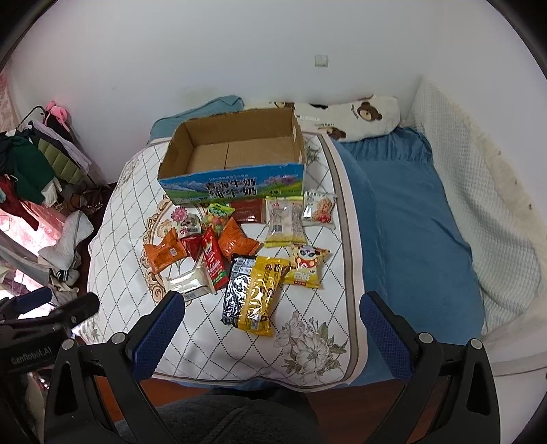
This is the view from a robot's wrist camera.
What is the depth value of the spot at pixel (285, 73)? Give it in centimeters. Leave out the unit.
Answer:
103.7
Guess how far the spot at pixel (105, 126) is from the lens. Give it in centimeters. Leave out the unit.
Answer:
124.1
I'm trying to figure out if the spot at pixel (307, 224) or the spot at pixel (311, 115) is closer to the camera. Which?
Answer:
spot at pixel (307, 224)
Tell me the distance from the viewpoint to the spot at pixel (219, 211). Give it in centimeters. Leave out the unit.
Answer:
51.5
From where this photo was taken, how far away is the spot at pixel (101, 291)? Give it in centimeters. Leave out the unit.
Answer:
44.5
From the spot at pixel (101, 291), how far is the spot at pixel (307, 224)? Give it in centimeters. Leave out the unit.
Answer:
61.3
